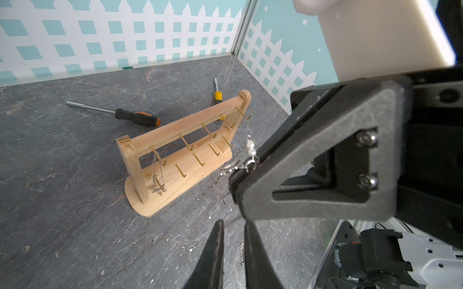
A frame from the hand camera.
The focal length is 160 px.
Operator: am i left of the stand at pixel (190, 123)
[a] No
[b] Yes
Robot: a
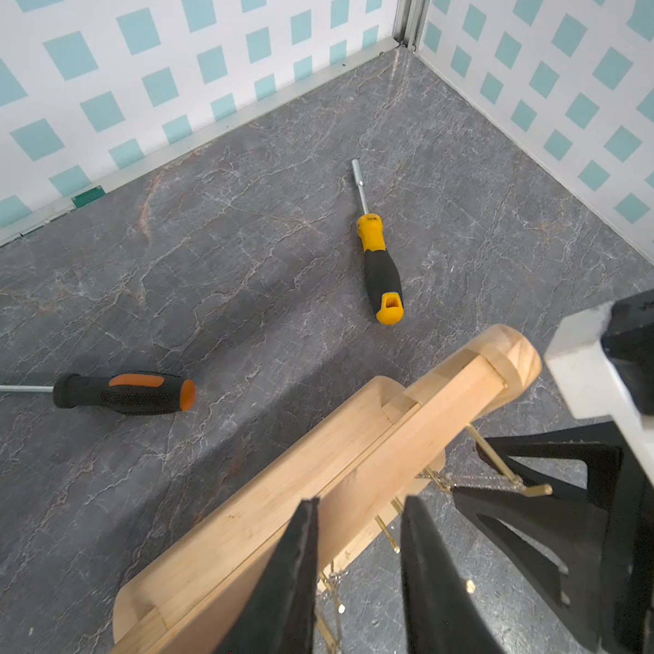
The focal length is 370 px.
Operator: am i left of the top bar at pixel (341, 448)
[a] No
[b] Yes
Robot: a
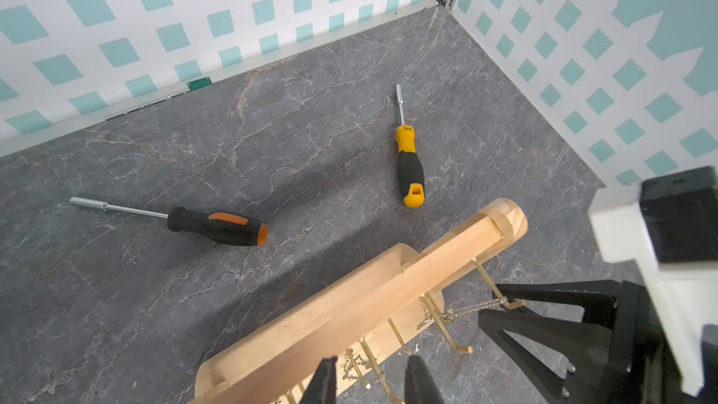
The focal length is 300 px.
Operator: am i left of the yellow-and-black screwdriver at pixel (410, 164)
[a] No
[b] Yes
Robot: b
